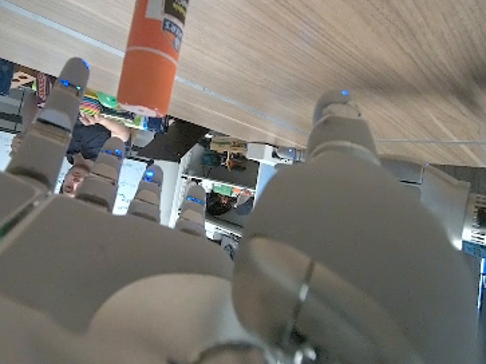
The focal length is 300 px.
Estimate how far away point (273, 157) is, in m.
0.829
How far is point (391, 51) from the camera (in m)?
0.254
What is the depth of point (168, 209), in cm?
227.9
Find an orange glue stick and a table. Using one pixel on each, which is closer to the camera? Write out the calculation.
Orange glue stick: at (161, 2), depth ~ 14.6 cm
Table: at (419, 19), depth ~ 20.7 cm
Depths: 14.6 < 20.7
Closer: orange glue stick
